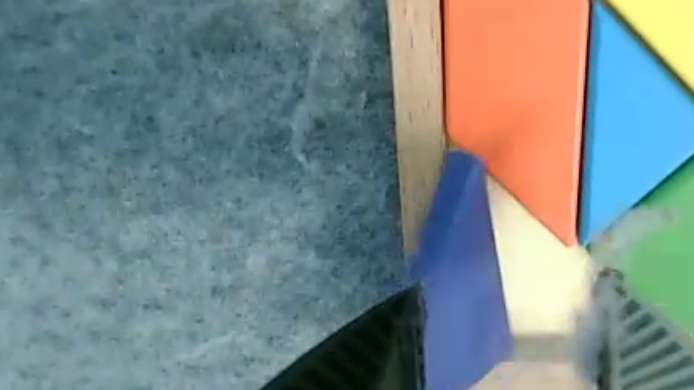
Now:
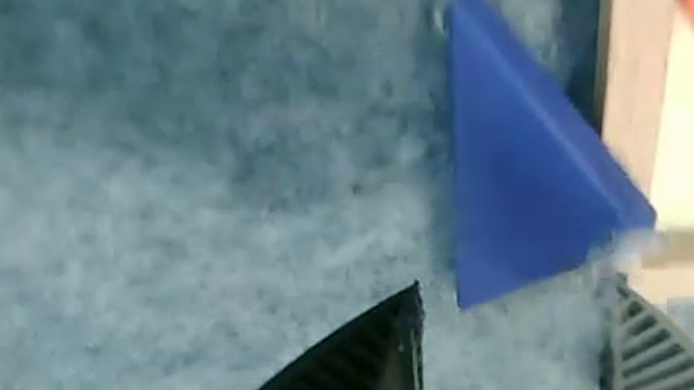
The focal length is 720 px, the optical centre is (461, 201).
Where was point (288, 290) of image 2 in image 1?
[157, 388]
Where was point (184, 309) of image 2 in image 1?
out of view
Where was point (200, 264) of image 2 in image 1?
[81, 359]
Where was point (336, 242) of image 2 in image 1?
[200, 340]
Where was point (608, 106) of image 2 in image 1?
[405, 216]
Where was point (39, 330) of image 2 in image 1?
out of view
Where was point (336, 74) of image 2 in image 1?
[199, 189]
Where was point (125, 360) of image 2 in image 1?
out of view
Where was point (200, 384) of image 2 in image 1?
out of view
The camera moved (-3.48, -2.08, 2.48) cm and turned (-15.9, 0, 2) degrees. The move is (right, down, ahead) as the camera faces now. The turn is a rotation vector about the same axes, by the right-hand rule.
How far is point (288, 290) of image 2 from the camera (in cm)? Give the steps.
Same point in image 1: (157, 388)
Lens distortion: small
Without the rotation = (157, 388) rotated by (15.9, 0, -2) degrees = (170, 194)
Parallax in x = 170 - 288 = -118 px
Pixels from centre = 170 - 461 = -291 px
Depth = (focal length × move right - pixels from centre × move ahead) / parallax = (720 × (-3.48) - (-291) × 2.48) / (-118) = (-2505.6 - (-721.68)) / (-118) = -1783.92 / (-118) = 15.1 cm
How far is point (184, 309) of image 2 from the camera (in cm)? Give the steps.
Same point in image 1: out of view, so can't triangulate
Depth by eye ≈ 15.8 cm
